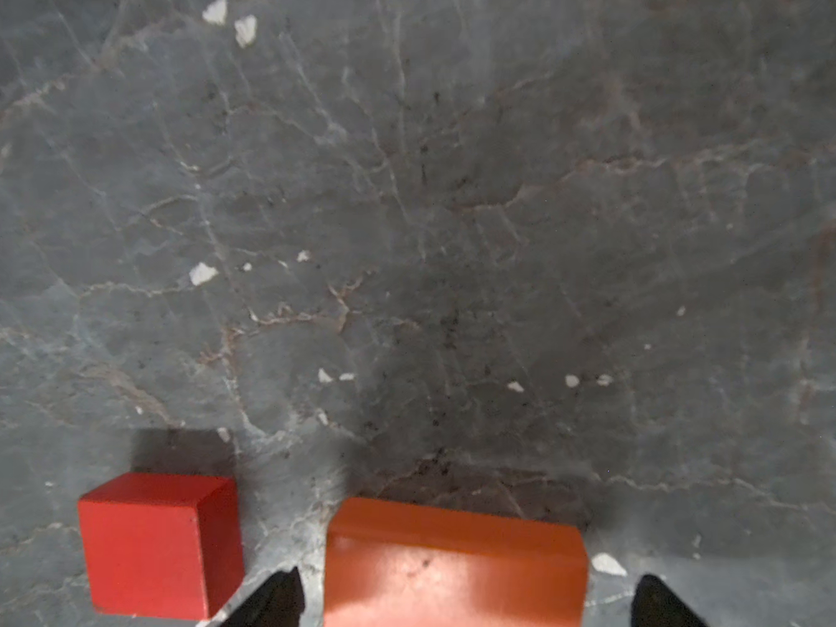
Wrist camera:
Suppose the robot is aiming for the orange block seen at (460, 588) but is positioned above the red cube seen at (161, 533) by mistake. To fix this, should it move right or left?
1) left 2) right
2) right
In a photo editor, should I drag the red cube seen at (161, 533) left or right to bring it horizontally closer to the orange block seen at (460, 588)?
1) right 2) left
1) right
